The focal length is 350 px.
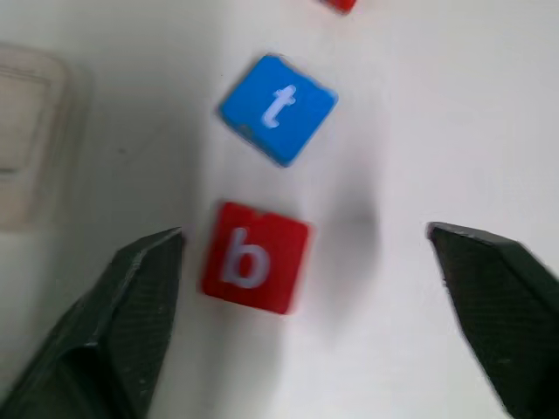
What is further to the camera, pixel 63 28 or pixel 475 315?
pixel 63 28

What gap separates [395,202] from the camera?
0.136 m

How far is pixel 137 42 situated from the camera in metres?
0.130

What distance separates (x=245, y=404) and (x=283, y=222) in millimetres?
64

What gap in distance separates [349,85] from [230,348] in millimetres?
111

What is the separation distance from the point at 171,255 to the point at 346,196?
2.84 inches

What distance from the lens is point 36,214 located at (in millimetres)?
114

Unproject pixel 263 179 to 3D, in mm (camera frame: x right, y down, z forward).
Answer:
(-4, -11, 129)

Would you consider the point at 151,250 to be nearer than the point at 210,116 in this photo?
Yes

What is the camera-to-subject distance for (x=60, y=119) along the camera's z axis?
11.8 centimetres

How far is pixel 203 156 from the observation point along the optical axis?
0.420ft

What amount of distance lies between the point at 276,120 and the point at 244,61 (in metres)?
0.030

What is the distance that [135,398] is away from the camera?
0.214 feet

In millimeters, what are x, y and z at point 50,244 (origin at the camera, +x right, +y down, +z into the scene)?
(-75, 12, 114)

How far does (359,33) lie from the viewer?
0.146 m

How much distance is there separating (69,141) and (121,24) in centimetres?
5.0

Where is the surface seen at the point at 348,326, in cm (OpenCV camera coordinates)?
(2.6, 4.3, 12.5)

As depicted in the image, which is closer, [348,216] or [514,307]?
[514,307]

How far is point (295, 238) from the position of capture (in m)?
0.118

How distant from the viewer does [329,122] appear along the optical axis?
0.449 feet

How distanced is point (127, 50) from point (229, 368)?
122mm
